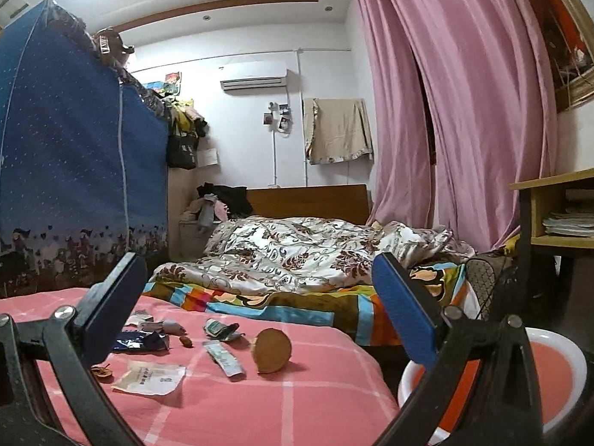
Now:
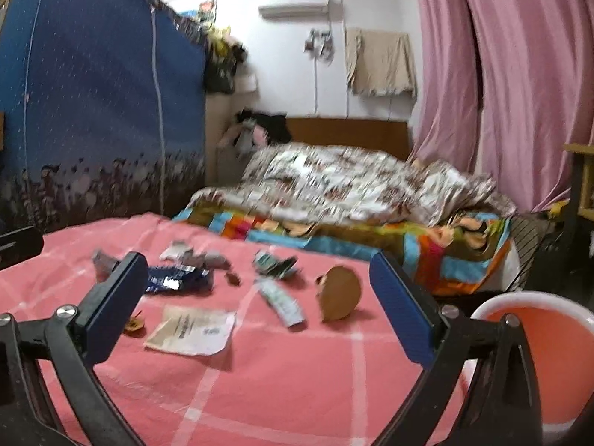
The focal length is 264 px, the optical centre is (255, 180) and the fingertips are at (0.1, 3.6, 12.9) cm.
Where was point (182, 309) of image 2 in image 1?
[143, 363]
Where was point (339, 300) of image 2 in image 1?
[271, 356]
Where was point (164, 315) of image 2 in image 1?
[128, 367]
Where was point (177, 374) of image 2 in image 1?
[139, 409]
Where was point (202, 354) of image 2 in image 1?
[158, 395]
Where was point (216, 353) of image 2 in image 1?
[168, 394]
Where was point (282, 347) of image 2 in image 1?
[223, 391]
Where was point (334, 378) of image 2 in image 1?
[266, 414]
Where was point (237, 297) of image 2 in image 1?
[188, 355]
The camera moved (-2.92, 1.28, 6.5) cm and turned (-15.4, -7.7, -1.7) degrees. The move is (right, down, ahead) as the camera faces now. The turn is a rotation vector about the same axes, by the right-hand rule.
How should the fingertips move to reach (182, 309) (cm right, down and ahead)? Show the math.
In image 1: (143, 363)
Lens distortion: too large to triangulate
Estimated depth: about 22.1 cm
Right of the camera: about -6.9 cm
Down from the camera: about 12.2 cm
From the fingertips = (right, down, depth) - fingertips = (-6.9, 12.2, 22.1) - (0.1, 3.6, 12.9) = (-7.0, 8.6, 9.2) cm
Between the fingers? no
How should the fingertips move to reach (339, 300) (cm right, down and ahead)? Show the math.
In image 1: (271, 356)
Lens distortion: too large to triangulate
Estimated depth: about 21.5 cm
Right of the camera: about 7.7 cm
Down from the camera: about 10.9 cm
From the fingertips = (right, down, depth) - fingertips = (7.7, 10.9, 21.5) - (0.1, 3.6, 12.9) = (7.6, 7.3, 8.6) cm
Between the fingers? no
